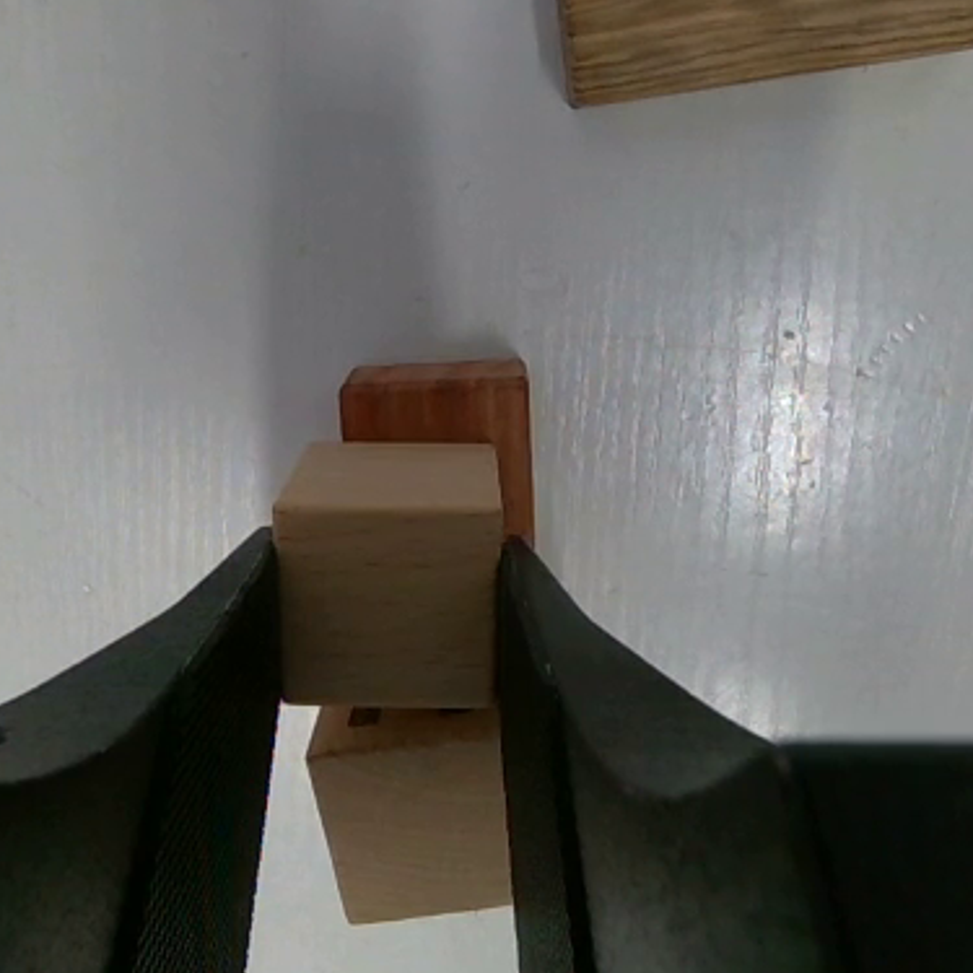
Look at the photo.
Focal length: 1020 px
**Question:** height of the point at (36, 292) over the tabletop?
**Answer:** about 0mm

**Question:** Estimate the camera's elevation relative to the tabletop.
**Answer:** about 165mm

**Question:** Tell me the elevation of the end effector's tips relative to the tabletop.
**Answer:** about 28mm

